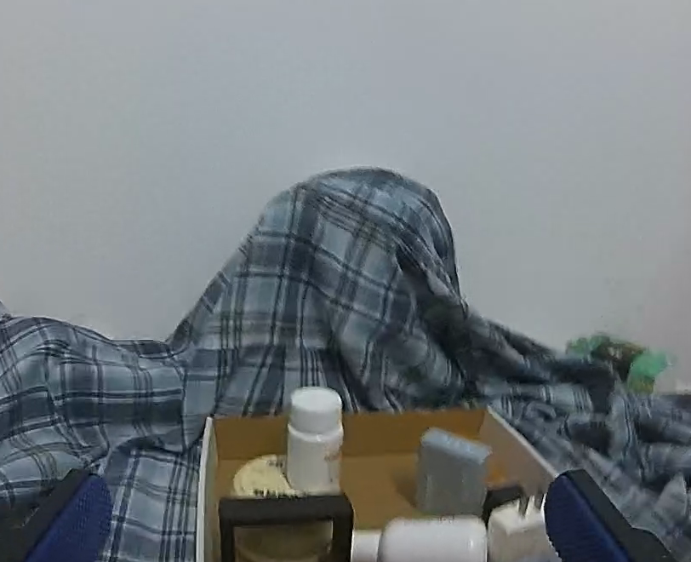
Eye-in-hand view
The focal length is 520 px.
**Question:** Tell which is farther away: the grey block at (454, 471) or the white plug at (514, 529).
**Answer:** the grey block

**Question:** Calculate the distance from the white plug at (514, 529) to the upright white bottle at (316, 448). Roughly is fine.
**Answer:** roughly 5 in

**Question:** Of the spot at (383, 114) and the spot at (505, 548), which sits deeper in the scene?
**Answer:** the spot at (383, 114)

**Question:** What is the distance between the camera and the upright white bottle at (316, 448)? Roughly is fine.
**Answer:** roughly 11 in

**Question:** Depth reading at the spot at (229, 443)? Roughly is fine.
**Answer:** roughly 16 in

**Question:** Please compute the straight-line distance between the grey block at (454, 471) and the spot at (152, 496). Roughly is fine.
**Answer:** roughly 8 in

